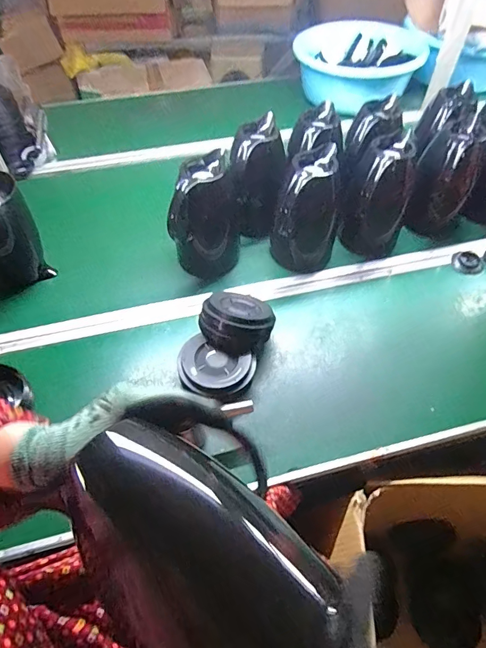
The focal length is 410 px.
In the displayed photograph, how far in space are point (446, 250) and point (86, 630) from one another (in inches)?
33.06

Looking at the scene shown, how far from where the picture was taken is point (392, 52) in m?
1.118

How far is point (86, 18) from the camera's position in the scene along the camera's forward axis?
164.1 cm

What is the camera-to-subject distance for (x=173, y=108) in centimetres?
122.8

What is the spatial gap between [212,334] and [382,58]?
0.950 metres

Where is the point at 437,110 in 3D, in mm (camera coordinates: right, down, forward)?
(379, -413, 832)

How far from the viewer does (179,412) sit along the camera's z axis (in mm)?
328

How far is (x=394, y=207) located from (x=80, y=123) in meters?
0.893

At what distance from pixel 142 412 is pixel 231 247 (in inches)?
21.69

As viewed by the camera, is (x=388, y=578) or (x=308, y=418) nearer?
(x=308, y=418)

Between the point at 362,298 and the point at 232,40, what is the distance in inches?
62.51

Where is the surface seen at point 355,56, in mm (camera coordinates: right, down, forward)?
(297, -700, 1130)

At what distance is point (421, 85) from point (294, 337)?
2.981 ft

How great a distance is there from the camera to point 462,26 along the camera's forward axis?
0.996 m

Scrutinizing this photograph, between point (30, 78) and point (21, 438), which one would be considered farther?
point (30, 78)

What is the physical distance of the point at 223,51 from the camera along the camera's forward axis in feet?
5.949

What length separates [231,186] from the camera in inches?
29.62

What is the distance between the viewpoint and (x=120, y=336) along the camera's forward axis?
2.362 feet

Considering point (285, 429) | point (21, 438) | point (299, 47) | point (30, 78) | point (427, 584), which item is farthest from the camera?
point (30, 78)

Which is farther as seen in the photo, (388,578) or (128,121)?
(128,121)

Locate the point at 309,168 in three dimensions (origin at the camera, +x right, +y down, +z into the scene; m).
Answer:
(0.110, -0.255, 0.700)

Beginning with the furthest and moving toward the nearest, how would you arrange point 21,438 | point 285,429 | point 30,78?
point 30,78 → point 285,429 → point 21,438

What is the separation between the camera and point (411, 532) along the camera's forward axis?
775 millimetres
